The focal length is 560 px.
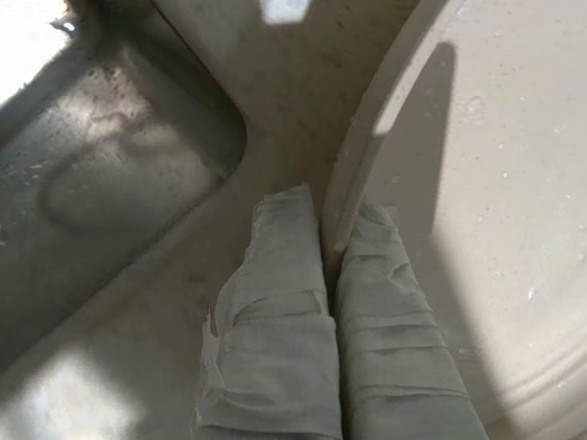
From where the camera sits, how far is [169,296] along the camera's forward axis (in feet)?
0.506

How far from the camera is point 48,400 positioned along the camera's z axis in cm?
15.5

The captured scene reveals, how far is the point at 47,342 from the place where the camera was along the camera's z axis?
0.150 metres

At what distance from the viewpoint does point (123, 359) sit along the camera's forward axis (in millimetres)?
157

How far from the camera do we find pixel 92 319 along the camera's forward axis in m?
0.152

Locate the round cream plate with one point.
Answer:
(577, 190)

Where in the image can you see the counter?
(283, 8)

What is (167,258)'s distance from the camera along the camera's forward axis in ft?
0.495

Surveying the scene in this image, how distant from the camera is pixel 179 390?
164 millimetres
